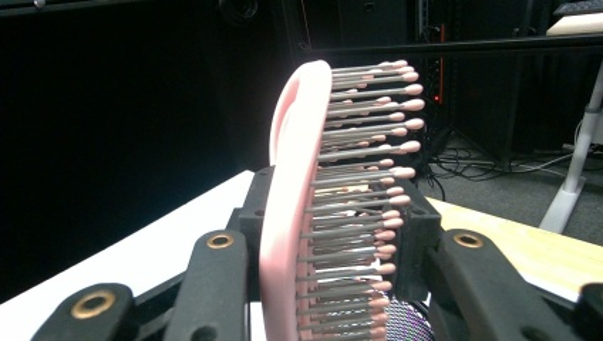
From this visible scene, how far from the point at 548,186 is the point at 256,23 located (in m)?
1.515

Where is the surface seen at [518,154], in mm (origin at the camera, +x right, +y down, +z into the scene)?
(1162, -86, 1641)

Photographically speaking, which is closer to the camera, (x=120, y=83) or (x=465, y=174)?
(x=120, y=83)

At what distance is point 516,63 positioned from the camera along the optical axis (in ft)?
4.102

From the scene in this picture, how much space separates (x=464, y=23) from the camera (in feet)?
4.881

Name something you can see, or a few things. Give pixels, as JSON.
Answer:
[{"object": "brush", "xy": [302, 206]}]

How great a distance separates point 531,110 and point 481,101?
0.693 ft

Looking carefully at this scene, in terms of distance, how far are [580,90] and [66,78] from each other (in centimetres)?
198.2

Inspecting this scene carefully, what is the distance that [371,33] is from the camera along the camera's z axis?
134.2 centimetres

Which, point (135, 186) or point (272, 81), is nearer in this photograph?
point (135, 186)

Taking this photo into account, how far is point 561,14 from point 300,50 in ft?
2.933

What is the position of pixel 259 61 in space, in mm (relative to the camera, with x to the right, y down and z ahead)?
(-173, -456, 1295)

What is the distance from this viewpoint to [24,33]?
0.771 meters

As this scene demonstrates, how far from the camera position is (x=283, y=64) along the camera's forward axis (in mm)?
1311

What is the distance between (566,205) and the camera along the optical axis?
1261 millimetres

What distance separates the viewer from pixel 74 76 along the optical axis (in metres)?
0.863

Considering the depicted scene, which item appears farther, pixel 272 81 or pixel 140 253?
pixel 272 81

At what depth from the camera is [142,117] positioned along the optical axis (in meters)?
1.022
